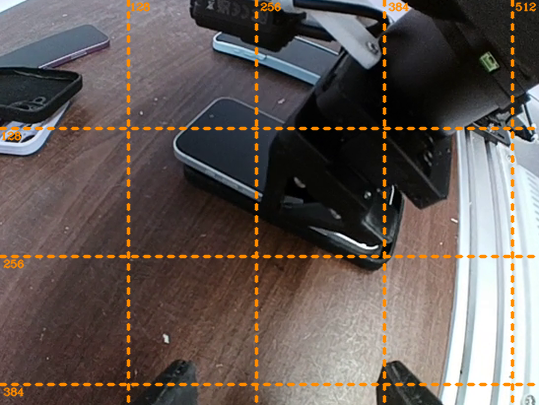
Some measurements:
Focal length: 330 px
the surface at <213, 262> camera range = 186 mm.
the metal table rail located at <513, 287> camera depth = 208 mm.
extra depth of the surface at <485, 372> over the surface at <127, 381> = 28 mm.
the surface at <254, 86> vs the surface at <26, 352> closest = The surface at <26, 352>.
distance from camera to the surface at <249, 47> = 326 mm.
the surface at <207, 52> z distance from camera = 334 mm.
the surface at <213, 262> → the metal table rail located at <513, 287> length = 228 mm.
